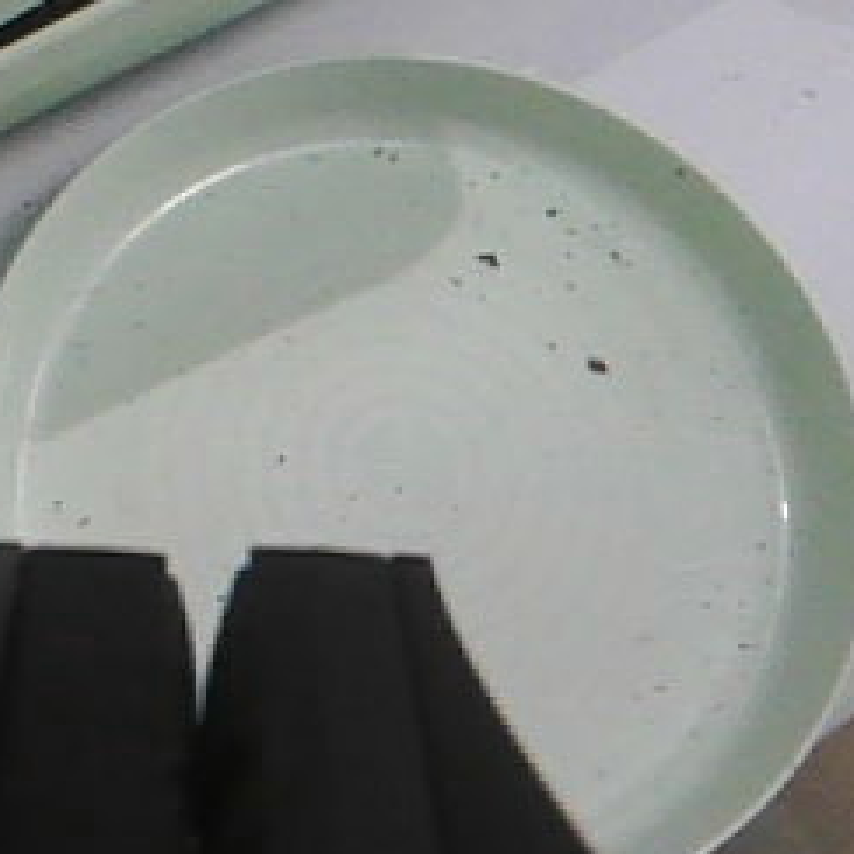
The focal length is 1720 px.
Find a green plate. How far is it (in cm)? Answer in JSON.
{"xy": [383, 306], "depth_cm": 38.0}
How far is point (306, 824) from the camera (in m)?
0.084
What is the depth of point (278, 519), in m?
0.359
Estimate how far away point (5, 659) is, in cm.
9.8
